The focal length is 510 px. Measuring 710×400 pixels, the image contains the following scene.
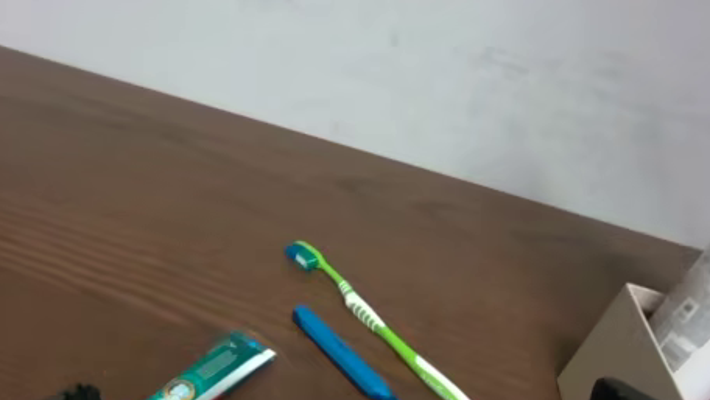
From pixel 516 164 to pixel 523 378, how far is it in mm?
315

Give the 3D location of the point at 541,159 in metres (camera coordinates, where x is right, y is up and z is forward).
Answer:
(0.217, 0.046, 0.604)

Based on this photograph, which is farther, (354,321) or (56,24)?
(56,24)

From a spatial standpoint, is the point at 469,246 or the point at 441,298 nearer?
the point at 441,298

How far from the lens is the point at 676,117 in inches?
22.19

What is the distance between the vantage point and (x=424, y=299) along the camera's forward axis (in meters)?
0.403

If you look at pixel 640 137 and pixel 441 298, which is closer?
pixel 441 298

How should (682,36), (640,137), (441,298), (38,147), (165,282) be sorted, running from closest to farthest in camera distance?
1. (165,282)
2. (441,298)
3. (38,147)
4. (682,36)
5. (640,137)

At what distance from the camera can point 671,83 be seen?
54.8 centimetres

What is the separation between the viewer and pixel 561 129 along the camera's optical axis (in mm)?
584

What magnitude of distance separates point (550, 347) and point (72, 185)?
407 millimetres

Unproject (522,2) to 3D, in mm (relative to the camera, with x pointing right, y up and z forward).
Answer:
(169, 199, 529)

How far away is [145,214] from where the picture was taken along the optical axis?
404 millimetres

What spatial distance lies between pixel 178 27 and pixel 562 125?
45.1cm

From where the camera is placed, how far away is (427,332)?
37.0 centimetres

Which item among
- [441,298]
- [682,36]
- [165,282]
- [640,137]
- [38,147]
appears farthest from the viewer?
[640,137]

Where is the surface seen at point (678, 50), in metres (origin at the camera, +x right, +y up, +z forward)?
(0.328, 0.151, 0.533)

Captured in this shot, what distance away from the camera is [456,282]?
0.437 m

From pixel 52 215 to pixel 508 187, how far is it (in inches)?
19.21

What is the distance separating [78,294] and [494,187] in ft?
1.559

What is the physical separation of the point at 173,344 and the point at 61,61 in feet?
1.582

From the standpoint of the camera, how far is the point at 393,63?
57.3 cm

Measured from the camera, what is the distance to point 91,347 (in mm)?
280
